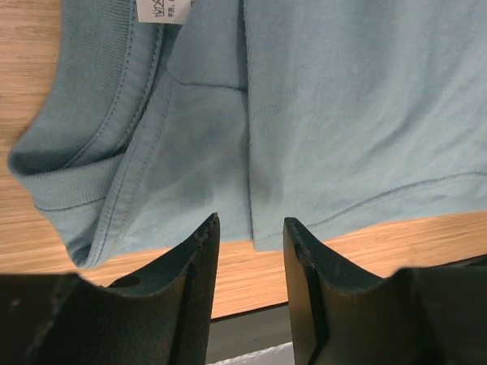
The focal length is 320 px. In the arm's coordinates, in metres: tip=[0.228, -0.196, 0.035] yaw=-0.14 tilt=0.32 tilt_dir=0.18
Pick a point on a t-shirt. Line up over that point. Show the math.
T-shirt: at (345, 109)
Going straight down, the gripper lands at: (243, 196)
Offset right in the image ≈ 0.045 m
Offset up in the image ≈ 0.046 m
Image right, in the arm's axes = (cos(yaw), sin(yaw)) = (cos(-0.14), sin(-0.14)) = (0.990, -0.140)
Image up, in the arm's axes = (-sin(yaw), cos(yaw)) = (0.140, 0.990)
Move = offset right · image right + offset up · image up = 0.045 · (0.990, -0.140) + 0.046 · (0.140, 0.990) = (0.051, 0.039) m
Target = tip + move = (0.228, -0.196) + (0.051, 0.039) = (0.279, -0.157) m
Distance to move = √(0.051² + 0.039²) = 0.064 m
Lined up to begin with (within 0.02 m)? 0.064 ≥ 0.02, so no
